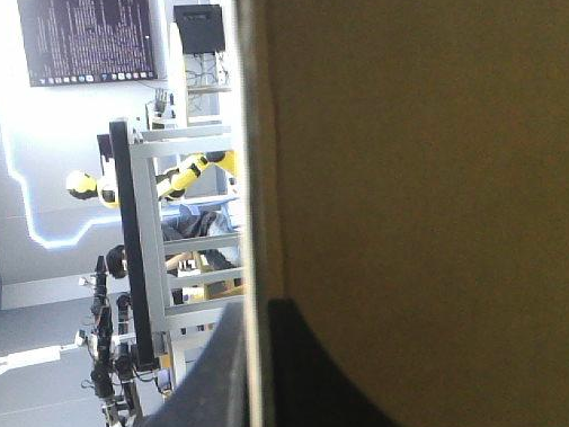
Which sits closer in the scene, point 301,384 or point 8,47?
point 301,384

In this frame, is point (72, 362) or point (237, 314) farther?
point (72, 362)

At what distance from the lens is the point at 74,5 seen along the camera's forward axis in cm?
427.6

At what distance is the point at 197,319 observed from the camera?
185.5cm

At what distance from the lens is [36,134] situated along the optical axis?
4.41m

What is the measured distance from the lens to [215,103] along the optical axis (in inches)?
144.67

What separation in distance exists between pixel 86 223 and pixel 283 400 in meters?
4.88

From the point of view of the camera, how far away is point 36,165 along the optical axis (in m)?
4.46

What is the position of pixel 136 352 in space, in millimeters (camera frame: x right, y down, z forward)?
(-489, 460, 1845)

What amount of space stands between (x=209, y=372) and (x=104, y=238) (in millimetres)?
4892

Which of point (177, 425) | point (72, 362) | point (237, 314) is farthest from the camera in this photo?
point (72, 362)

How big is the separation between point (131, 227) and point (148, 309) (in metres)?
0.28

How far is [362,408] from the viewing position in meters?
0.08

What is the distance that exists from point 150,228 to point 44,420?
2.34 meters

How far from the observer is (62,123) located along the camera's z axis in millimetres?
4442

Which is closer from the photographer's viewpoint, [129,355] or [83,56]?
[129,355]

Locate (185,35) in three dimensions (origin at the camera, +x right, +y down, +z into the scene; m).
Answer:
(-0.616, -1.108, 3.409)

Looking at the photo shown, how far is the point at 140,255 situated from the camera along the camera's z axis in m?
1.77

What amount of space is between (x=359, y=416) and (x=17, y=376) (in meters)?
4.28

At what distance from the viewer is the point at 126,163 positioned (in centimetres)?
170.0

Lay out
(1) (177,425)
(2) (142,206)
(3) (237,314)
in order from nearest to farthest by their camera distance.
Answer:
1. (1) (177,425)
2. (3) (237,314)
3. (2) (142,206)

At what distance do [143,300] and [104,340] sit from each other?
230mm

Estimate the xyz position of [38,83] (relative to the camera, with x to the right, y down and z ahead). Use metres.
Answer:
(-1.954, -1.033, 4.336)
